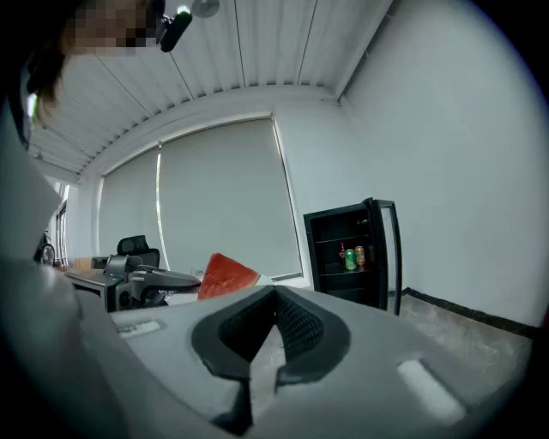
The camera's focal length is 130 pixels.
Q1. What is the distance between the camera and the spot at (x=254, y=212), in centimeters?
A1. 144.5 centimeters.

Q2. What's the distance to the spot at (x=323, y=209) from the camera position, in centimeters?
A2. 127.7 centimeters.

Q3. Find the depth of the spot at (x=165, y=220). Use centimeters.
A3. 138.7 centimeters.

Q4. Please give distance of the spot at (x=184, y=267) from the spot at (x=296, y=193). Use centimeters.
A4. 158.2 centimeters.

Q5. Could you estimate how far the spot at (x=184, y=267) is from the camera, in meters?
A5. 1.352 meters.

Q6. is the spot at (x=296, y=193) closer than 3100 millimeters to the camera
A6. Yes.

